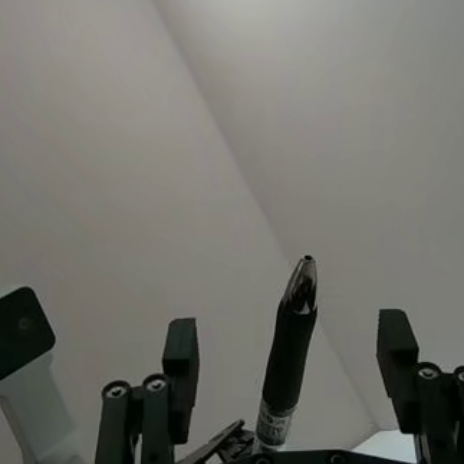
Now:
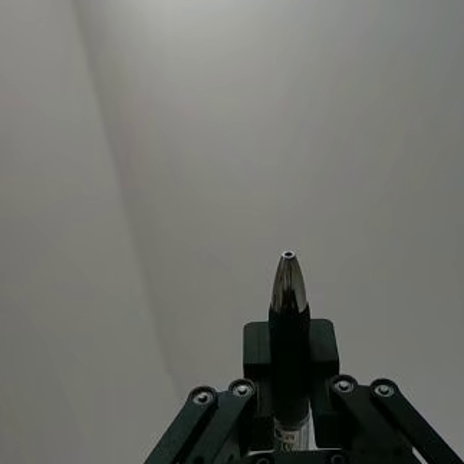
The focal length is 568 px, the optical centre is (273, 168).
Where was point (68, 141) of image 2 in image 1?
[186, 140]
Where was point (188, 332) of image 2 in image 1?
[342, 296]
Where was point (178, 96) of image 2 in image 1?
[272, 65]
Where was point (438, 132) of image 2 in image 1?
out of view
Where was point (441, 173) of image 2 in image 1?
out of view
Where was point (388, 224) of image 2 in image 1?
out of view
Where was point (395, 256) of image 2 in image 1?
out of view
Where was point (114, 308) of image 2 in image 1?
[265, 287]
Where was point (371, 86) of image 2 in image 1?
out of view
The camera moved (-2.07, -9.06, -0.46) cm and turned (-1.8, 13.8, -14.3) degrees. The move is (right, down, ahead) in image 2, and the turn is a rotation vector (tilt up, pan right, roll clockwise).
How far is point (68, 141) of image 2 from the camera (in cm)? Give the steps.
Same point in image 1: (186, 140)
Lens distortion: small
Without the rotation = (186, 140) rotated by (1.8, -13.8, 14.3) degrees = (52, 80)
Shift in y = 80 - 141 = -61 px
Pixels from centre = 80 - 168 = -88 px
Depth = (focal length · move down - pixels from centre · move ahead) / shift = (568 · (-9.06) - (-88) · (-0.46)) / (-61) = (-5146.08 - 40.48) / (-61) = -5186.56 / (-61) = 85.0 cm
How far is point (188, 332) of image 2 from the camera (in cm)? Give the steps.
Same point in image 1: (342, 296)
Lens distortion: small
Without the rotation = (342, 296) rotated by (1.8, -13.8, 14.3) degrees = (174, 274)
Shift in y = 274 - 332 = -58 px
Pixels from centre = 274 - 168 = 106 px
Depth = (focal length · move down - pixels from centre · move ahead) / shift = (568 · (-9.06) - 106 · (-0.46)) / (-58) = (-5146.08 - (-48.76)) / (-58) = -5097.32 / (-58) = 87.9 cm
